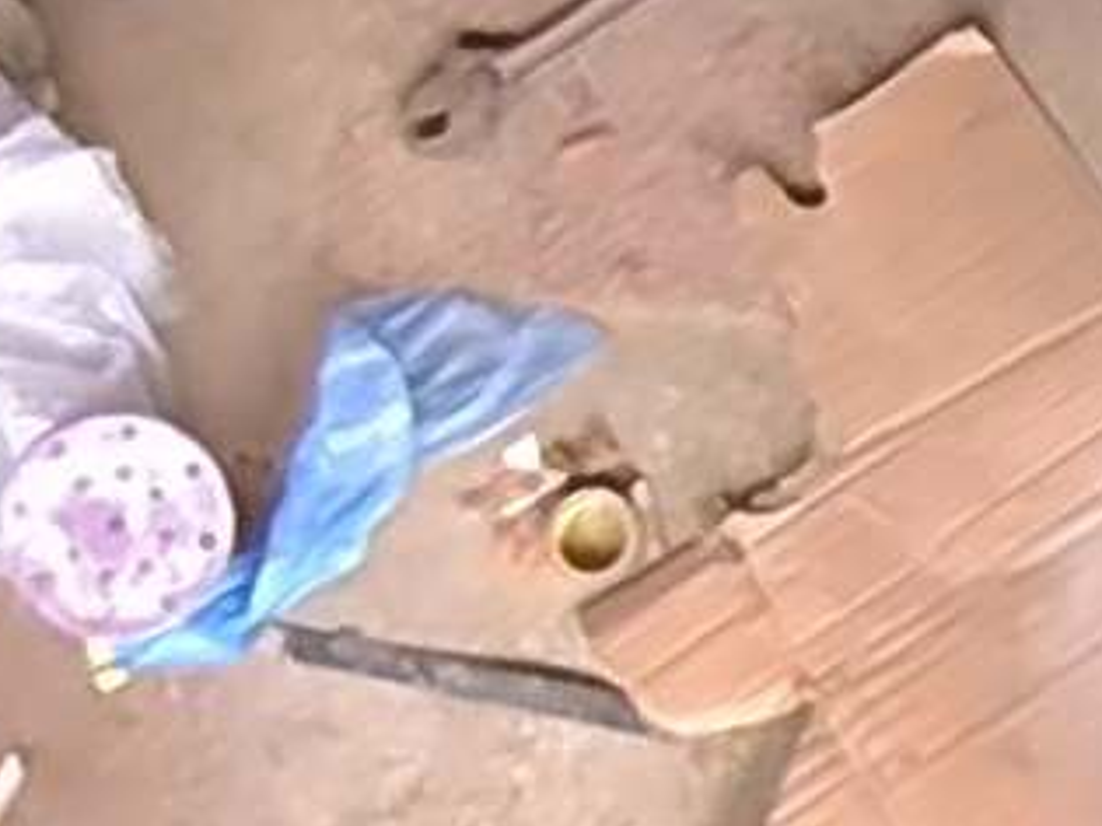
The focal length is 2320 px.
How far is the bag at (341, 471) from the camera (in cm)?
149.4
